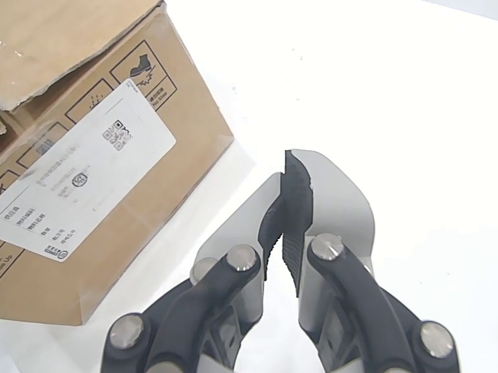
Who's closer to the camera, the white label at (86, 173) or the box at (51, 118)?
The closer one is the box.

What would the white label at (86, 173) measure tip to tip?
That's around 13 cm.

